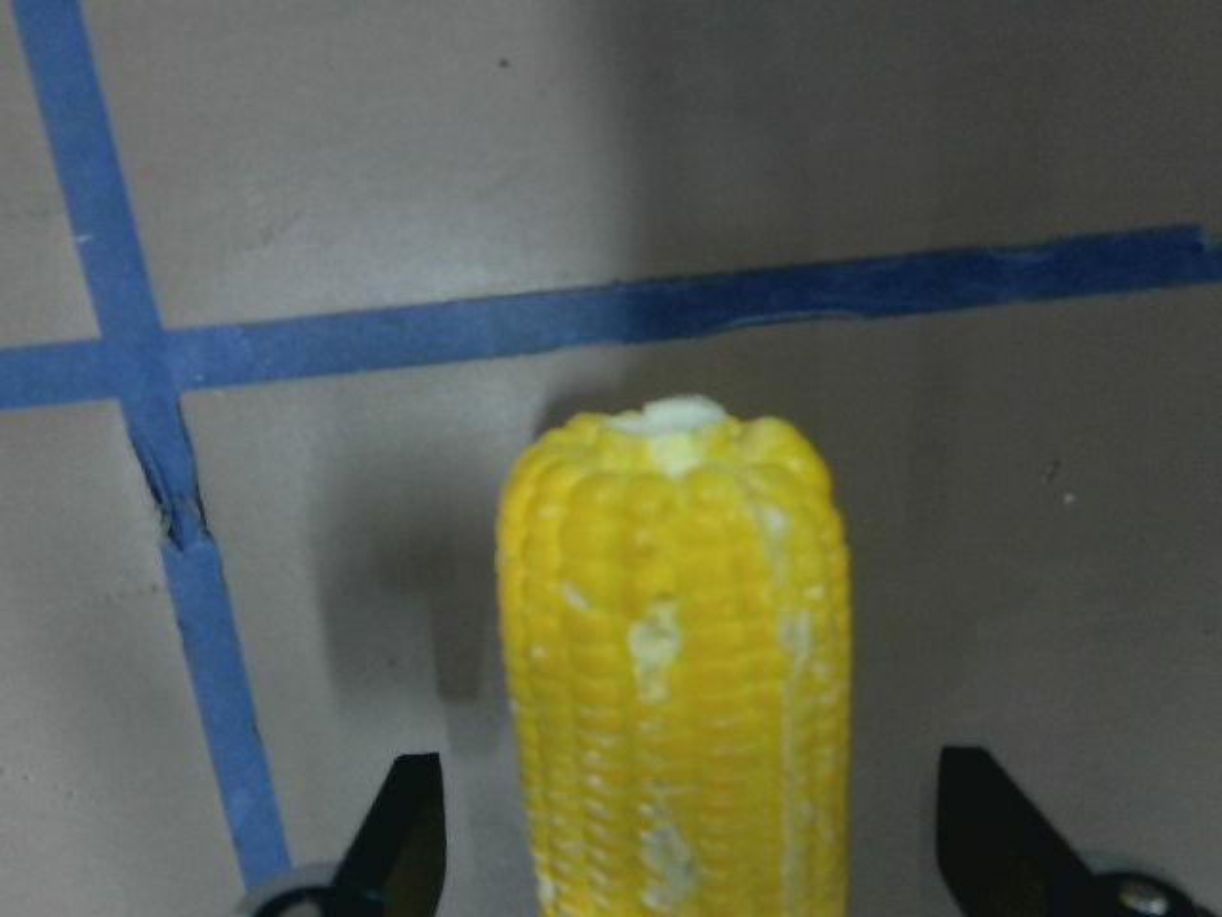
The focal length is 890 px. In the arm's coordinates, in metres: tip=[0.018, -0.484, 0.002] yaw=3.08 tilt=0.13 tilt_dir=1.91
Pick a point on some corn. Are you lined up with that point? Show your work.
Corn: pixel (673, 558)
Spot straight below the gripper: (678, 749)
Gap right in the image ≈ -0.005 m
Gap up in the image ≈ 0.056 m
Image right, in the arm's axes = (cos(yaw), sin(yaw)) = (cos(3.08), sin(3.08)) = (-0.998, 0.062)
Image up, in the arm's axes = (-sin(yaw), cos(yaw)) = (-0.062, -0.998)
Move = gap right × image right + gap up × image up = -0.005 × (-0.998, 0.062) + 0.056 × (-0.062, -0.998) = (0.002, -0.056) m
Goal = tip + move = (0.018, -0.484) + (0.002, -0.056) = (0.020, -0.540) m
Length of the move = √(0.002² + (-0.056)²) = 0.056 m
Lined up (within 0.02 m)? 0.056 ≥ 0.02, so no
